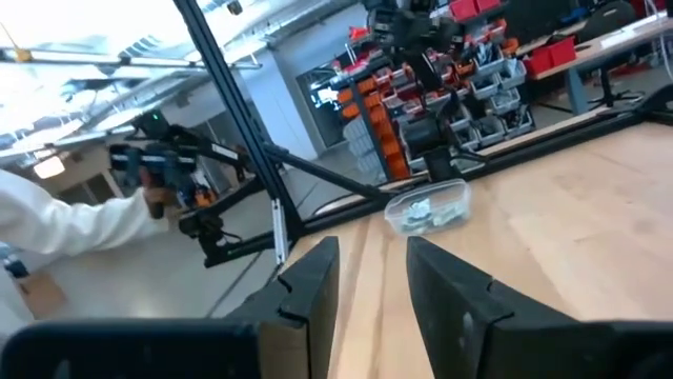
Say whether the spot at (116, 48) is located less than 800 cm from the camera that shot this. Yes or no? Yes
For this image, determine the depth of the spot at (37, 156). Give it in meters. 4.638 m
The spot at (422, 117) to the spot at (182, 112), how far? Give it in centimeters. 516.0 cm
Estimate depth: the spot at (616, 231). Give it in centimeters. 38.3 cm
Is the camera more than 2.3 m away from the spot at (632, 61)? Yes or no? Yes
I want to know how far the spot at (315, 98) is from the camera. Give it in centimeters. 523.0 cm
